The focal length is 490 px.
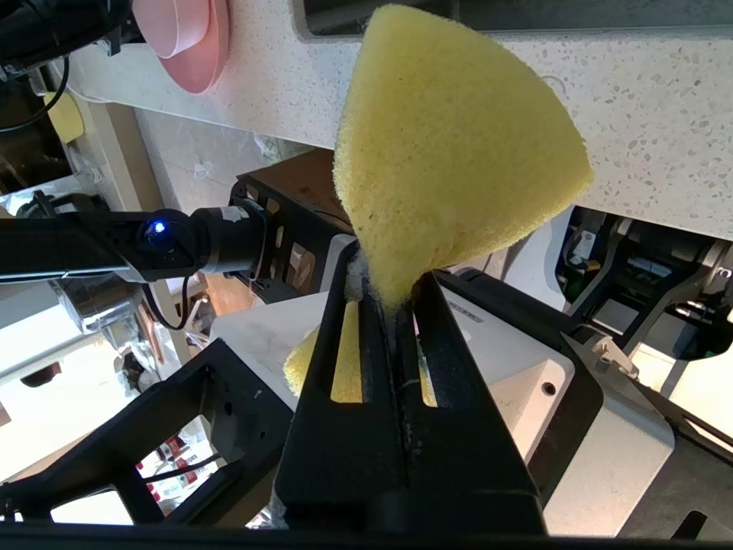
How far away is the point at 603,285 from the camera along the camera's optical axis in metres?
0.96

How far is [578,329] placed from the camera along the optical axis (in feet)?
1.72

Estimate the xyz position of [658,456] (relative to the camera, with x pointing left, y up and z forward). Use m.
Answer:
(-0.206, -0.129, 0.362)

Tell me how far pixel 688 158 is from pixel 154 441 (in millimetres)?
346

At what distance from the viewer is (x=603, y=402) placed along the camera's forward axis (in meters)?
0.39

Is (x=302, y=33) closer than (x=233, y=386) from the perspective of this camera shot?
No

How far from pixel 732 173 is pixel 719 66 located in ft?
0.17

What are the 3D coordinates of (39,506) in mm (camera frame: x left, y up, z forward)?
(181, -128, 260)

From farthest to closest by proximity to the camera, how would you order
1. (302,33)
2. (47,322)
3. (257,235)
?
(47,322), (257,235), (302,33)

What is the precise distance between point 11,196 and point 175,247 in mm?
956

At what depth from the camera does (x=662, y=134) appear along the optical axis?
276mm

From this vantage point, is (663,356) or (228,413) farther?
(663,356)

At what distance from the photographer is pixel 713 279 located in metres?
0.95

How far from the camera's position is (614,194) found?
12.11 inches

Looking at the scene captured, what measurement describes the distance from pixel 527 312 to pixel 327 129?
0.915 ft

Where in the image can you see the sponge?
(454, 153)

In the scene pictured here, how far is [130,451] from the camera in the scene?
29.1 cm

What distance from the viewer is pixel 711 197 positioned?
0.27 m
